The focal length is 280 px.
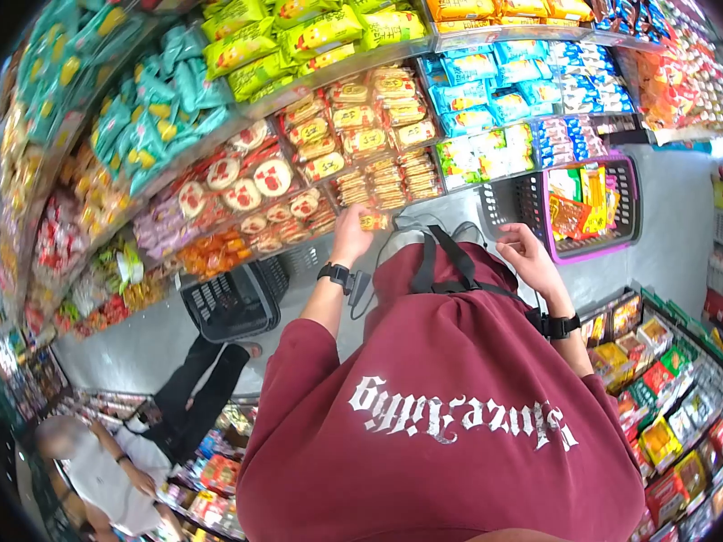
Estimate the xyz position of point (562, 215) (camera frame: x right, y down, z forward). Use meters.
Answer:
(0.806, -0.225, 0.884)

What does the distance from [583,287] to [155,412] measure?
7.479 feet

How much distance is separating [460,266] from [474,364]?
227 mm

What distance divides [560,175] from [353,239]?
881mm

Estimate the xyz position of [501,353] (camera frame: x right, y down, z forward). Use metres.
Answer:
(0.166, 0.100, 0.291)

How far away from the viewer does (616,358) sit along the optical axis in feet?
2.93

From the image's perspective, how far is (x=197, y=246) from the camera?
31.32 inches

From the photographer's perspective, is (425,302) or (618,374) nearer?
(425,302)

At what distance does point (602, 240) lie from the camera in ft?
2.65

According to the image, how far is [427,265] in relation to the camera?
0.47 metres

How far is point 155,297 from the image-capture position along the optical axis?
0.96 m

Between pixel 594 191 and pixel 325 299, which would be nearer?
pixel 325 299

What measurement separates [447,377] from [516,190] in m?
1.12

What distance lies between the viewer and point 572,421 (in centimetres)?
19.8

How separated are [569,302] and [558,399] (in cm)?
18.9

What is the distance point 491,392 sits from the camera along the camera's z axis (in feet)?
0.78

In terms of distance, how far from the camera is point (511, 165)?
64.7cm

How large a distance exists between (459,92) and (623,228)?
1011 mm

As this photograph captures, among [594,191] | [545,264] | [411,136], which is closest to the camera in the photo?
[545,264]

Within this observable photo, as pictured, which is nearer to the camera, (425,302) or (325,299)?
(425,302)

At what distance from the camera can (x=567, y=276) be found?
1250 mm

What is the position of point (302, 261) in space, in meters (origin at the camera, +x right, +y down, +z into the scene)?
(-0.335, -0.055, 1.542)

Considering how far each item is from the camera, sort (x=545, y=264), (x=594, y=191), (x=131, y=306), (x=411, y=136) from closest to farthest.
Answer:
(x=545, y=264), (x=411, y=136), (x=594, y=191), (x=131, y=306)
